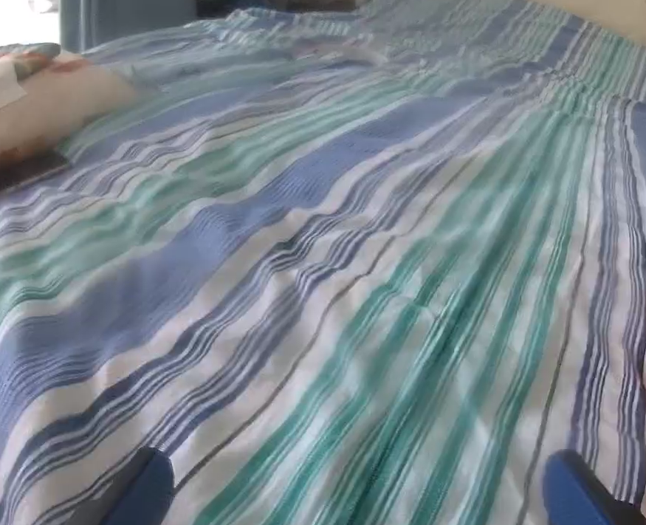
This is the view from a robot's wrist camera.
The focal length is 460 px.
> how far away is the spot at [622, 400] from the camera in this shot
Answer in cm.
I'd estimate 19.2 cm.
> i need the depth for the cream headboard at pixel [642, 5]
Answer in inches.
Roughly 41.3 in.
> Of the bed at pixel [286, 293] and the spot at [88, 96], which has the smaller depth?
The bed at pixel [286, 293] is closer.
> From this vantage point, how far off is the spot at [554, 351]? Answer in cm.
Its depth is about 21.6 cm.
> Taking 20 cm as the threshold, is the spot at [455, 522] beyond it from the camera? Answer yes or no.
No
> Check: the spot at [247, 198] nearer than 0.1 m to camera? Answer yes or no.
No
